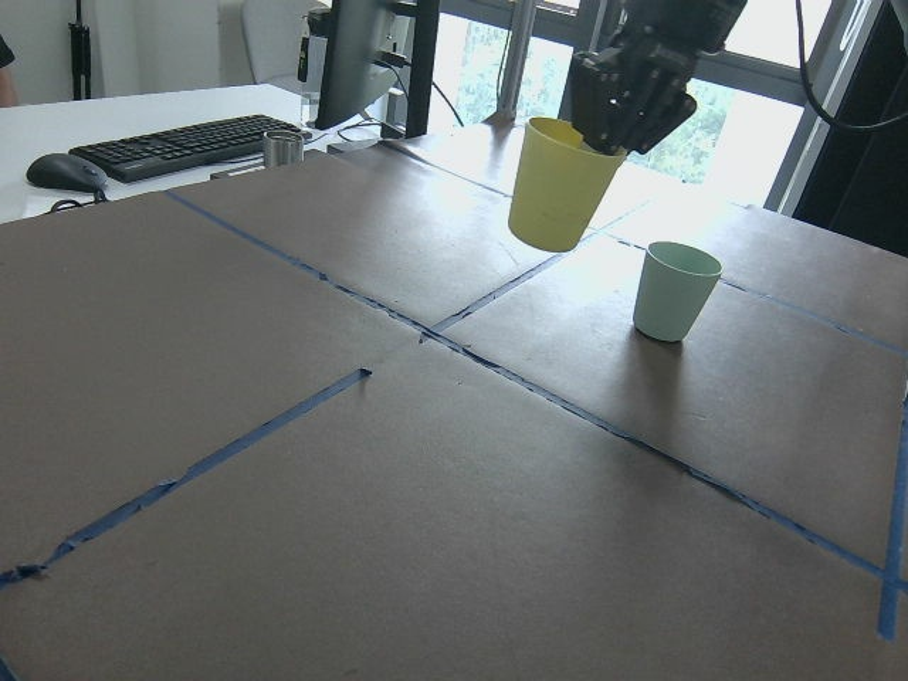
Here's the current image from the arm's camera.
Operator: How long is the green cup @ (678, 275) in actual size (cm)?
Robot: 10.2 cm.
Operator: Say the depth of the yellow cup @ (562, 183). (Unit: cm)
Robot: 57.0 cm.
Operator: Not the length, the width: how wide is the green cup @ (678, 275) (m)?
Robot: 0.063 m.
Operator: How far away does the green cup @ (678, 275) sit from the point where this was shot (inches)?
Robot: 24.6 in.
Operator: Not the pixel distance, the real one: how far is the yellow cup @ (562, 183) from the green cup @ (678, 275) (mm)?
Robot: 151 mm.
